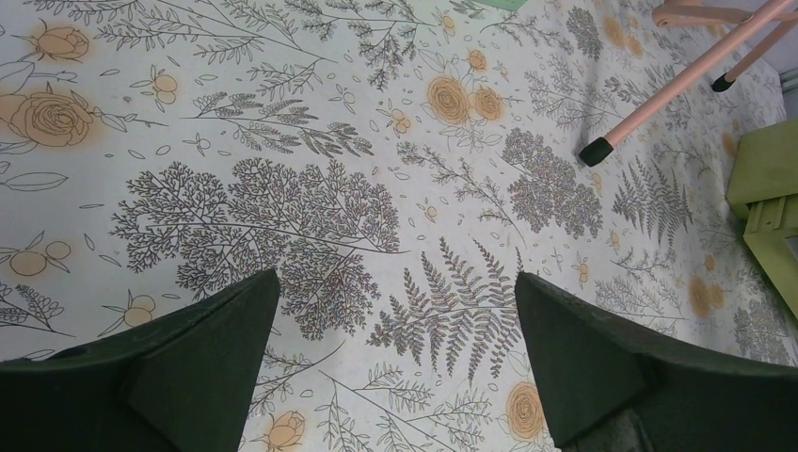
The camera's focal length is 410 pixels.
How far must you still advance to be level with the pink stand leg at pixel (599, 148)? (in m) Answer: approx. 0.212 m
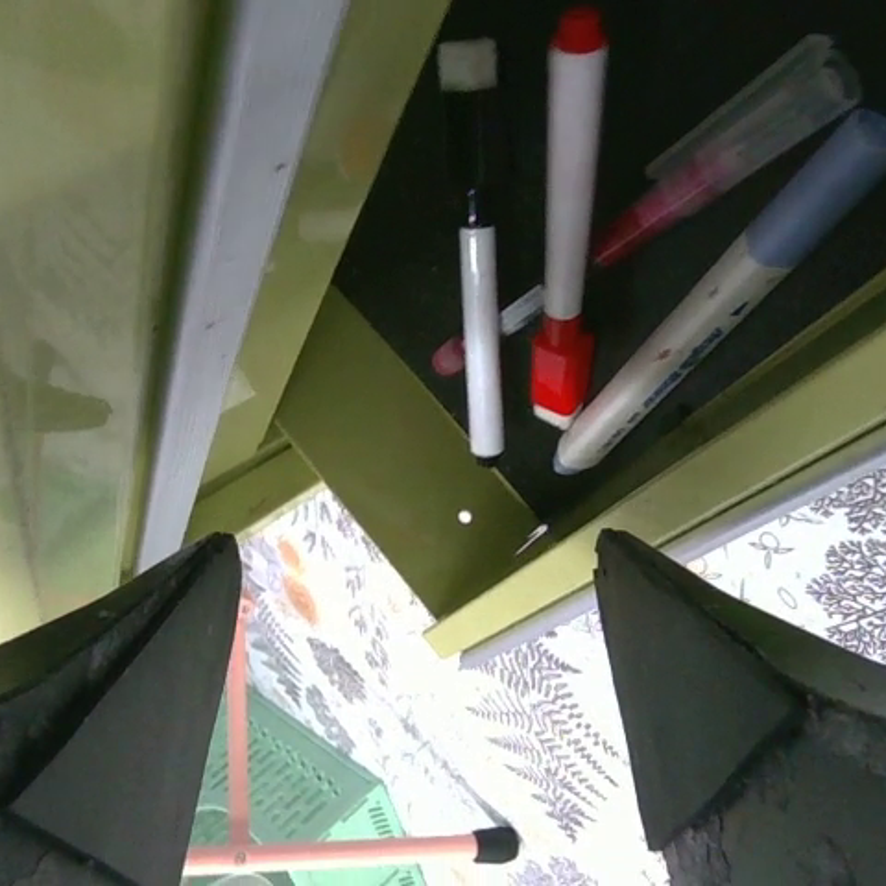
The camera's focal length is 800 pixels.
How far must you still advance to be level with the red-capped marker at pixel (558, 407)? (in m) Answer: approx. 0.070 m
